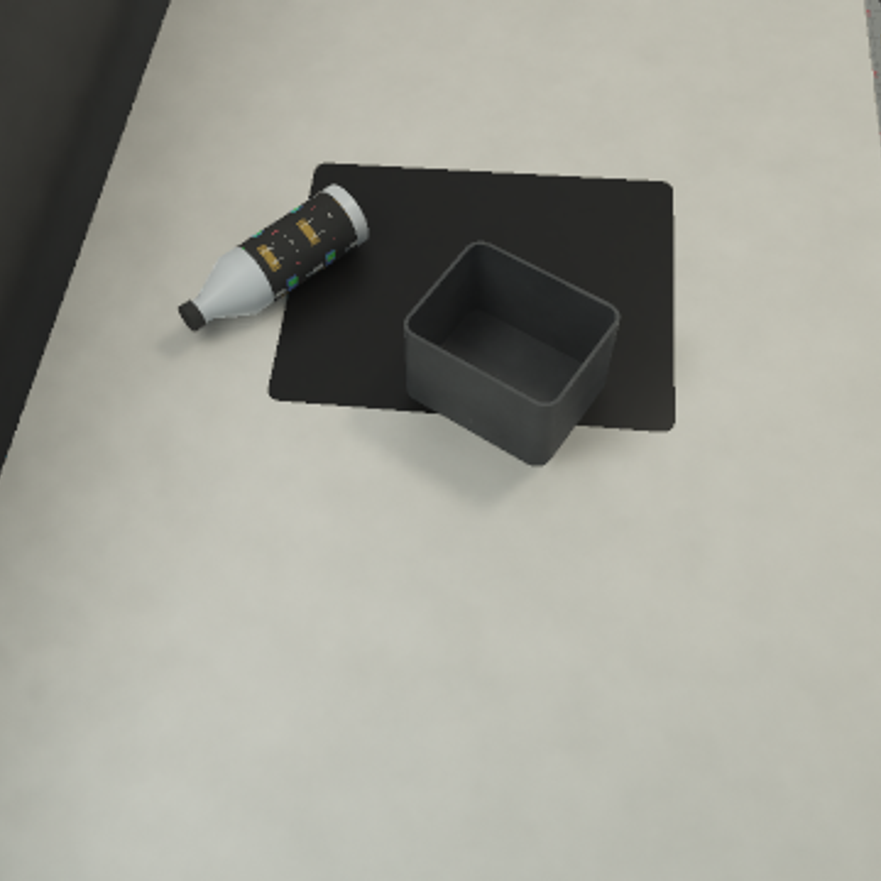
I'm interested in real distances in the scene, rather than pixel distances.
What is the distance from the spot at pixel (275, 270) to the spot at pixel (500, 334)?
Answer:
~237 mm
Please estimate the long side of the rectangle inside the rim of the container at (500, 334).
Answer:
~155 mm
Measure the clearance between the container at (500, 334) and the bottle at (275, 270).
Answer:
~130 mm
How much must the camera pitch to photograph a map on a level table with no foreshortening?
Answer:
~31 deg
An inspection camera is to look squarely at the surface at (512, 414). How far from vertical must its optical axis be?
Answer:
~90 deg
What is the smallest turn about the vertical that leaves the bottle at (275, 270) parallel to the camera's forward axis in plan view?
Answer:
~49 deg
